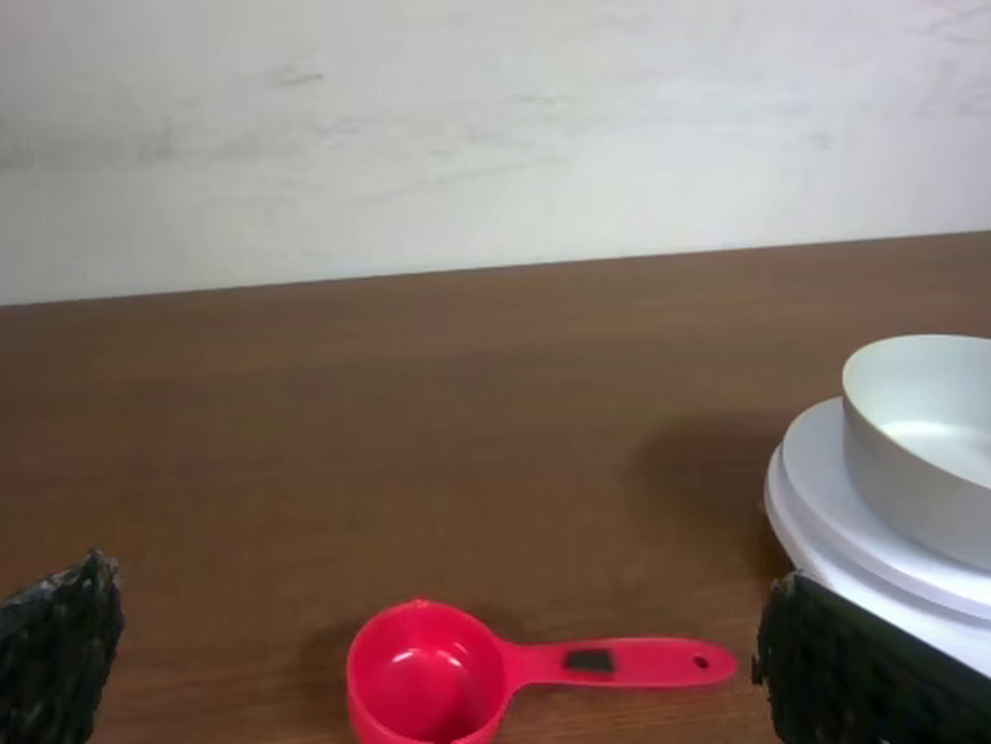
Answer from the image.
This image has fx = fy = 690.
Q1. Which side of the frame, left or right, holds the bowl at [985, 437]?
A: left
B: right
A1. B

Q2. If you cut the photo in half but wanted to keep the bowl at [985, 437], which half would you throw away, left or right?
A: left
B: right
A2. A

